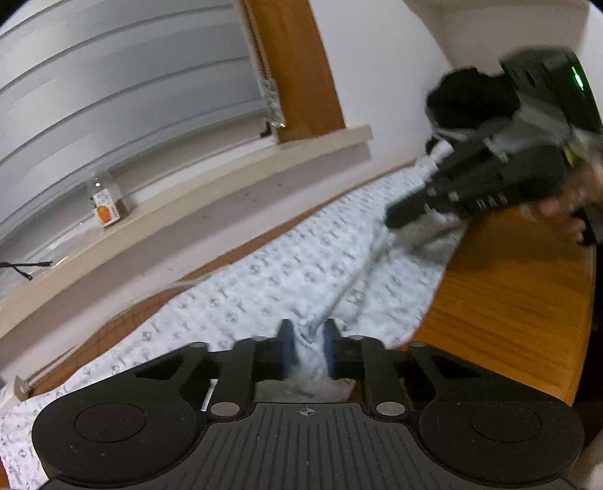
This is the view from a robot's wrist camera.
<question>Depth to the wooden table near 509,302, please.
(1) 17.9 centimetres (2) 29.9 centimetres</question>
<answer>1</answer>
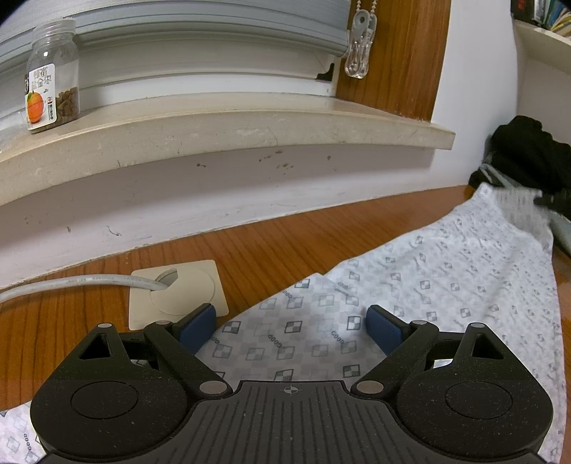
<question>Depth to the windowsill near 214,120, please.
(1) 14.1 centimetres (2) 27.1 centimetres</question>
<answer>1</answer>
